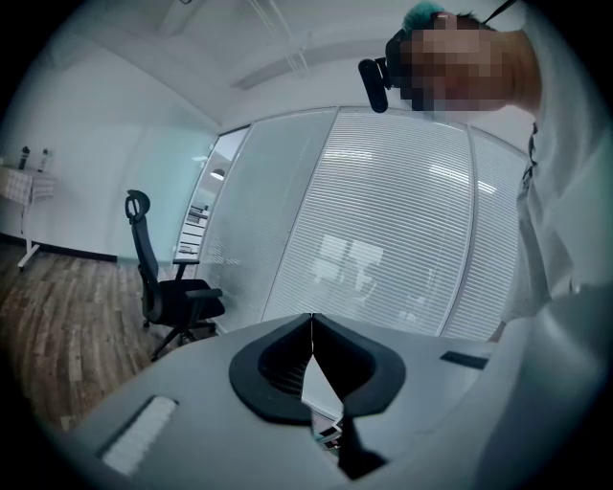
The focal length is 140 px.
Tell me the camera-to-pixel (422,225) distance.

690 mm

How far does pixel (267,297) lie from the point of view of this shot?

1027 mm

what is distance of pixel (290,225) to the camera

1032 mm

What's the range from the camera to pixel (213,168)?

2141 mm

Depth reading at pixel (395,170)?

786 mm

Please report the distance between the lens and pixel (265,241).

1105 mm

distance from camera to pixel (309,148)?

1072 mm

